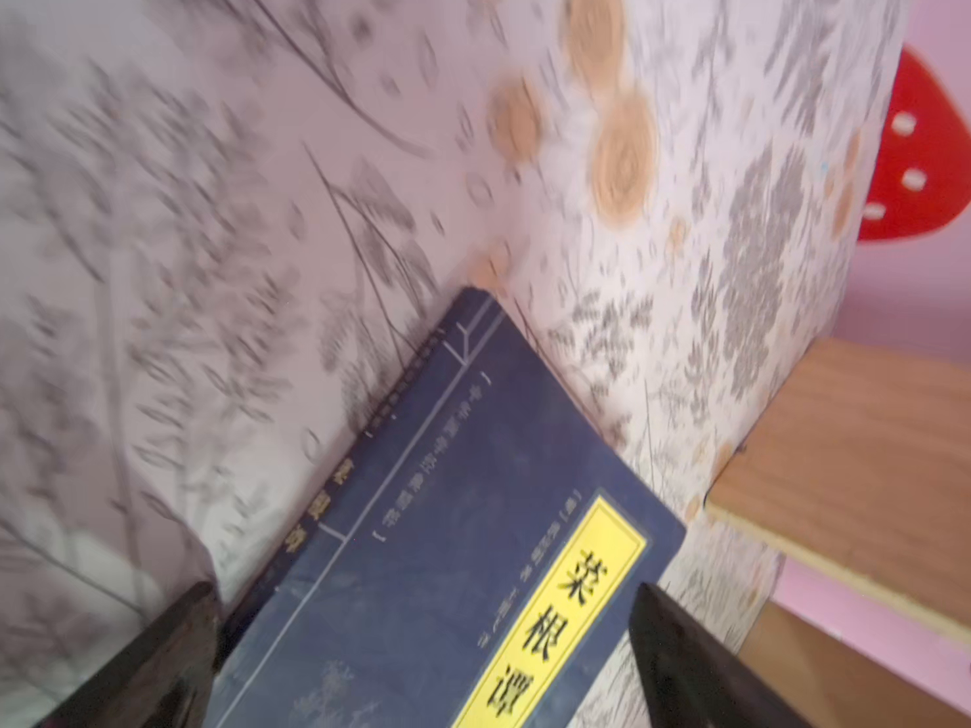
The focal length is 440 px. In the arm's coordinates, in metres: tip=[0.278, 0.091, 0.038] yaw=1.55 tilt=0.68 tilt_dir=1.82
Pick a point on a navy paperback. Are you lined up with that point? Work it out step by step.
Navy paperback: at (430, 520)
Going straight down, the gripper lands at: (369, 549)
Gap right in the image ≈ 0.018 m
Gap up in the image ≈ 0.000 m
Image right, in the arm's axes = (cos(yaw), sin(yaw)) = (cos(1.55), sin(1.55)) = (0.021, 1.000)
Image up, in the arm's axes = (-sin(yaw), cos(yaw)) = (-1.000, 0.021)
Move = gap right × image right + gap up × image up = 0.018 × (0.021, 1.000) + 0.000 × (-1.000, 0.021) = (0.000, 0.018) m
New position = tip + move = (0.278, 0.091) + (0.000, 0.018) = (0.278, 0.109) m
Length of the move = √(0.000² + 0.018²) = 0.018 m
Lined up (within 0.02 m)? 0.018 < 0.02, so yes
